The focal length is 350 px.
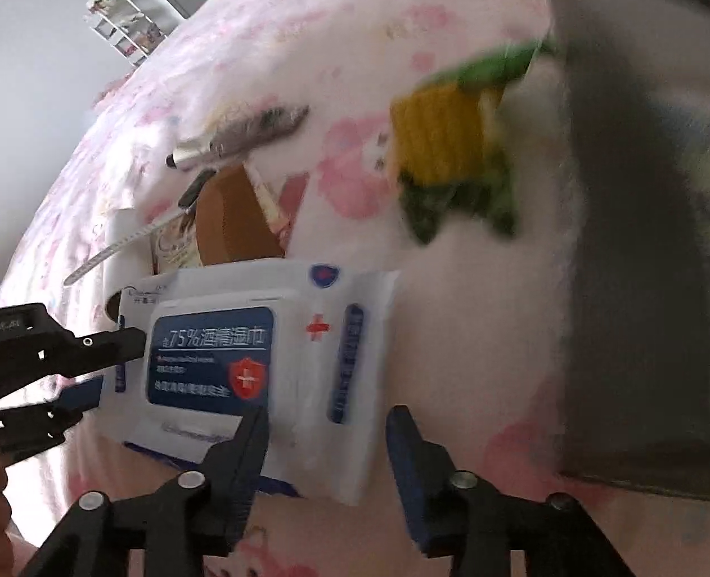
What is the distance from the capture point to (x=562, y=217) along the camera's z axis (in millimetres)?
134

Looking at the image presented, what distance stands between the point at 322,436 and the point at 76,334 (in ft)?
0.877

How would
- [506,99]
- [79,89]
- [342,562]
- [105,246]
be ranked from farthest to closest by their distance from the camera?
[79,89], [105,246], [506,99], [342,562]

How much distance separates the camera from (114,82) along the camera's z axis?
1510 millimetres

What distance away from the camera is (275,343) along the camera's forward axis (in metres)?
0.126

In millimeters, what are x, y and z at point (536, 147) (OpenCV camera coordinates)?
(95, -75, 154)

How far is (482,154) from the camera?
5.40 inches

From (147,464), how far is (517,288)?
20.3cm

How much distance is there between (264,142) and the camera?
247mm

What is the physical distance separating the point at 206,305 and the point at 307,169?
0.362 feet

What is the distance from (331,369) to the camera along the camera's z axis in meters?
0.122

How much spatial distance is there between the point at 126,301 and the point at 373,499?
169mm

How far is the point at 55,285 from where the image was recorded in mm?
290

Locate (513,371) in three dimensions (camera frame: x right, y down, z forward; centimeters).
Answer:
(5.9, 2.9, 11.7)

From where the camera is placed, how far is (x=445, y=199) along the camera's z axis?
0.153 m

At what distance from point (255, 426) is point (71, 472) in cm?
20.8

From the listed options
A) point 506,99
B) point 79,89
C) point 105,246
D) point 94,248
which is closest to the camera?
point 506,99

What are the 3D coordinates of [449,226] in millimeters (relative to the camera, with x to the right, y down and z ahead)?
(43, -28, 153)

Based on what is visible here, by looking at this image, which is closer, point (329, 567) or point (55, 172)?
point (329, 567)

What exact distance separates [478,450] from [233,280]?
12.1 centimetres

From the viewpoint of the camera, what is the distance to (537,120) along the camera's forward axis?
6.32 inches

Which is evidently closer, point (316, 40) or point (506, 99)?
point (506, 99)

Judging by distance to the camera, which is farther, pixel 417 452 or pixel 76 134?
pixel 76 134
